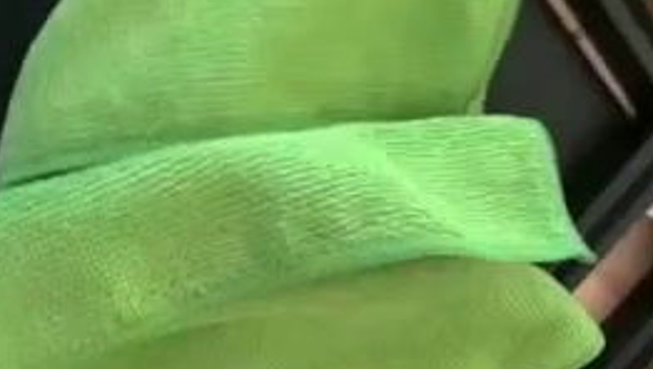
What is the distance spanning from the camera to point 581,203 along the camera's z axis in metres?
0.302

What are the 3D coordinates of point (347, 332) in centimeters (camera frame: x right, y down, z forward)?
(0.6, 4.6, 25.0)

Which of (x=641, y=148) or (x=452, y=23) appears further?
(x=641, y=148)

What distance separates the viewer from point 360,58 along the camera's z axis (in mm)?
241

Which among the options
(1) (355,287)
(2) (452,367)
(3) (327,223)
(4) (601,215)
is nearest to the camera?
(3) (327,223)

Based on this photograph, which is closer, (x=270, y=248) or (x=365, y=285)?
(x=270, y=248)

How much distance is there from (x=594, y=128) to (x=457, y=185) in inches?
4.29

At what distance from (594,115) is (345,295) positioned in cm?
13.3

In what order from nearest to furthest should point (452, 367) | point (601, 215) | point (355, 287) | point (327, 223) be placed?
point (327, 223) → point (355, 287) → point (452, 367) → point (601, 215)

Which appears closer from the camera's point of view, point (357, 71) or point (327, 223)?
point (327, 223)

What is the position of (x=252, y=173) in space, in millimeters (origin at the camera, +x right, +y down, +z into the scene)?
(-19, -2, 205)

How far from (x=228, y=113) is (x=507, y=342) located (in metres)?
0.123

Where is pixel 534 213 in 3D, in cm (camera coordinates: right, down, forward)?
(5.9, 0.9, 23.3)

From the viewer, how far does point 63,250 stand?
0.652ft

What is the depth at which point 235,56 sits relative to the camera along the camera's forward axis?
0.723ft

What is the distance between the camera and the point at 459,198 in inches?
8.79

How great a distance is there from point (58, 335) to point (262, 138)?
0.072 meters

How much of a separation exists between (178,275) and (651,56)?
0.193 m

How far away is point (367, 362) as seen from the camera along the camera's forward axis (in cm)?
25.7

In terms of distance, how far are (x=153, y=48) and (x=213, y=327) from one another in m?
0.080

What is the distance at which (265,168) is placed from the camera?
8.10 inches

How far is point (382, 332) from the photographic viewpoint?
10.00 inches

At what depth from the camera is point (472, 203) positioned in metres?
0.225
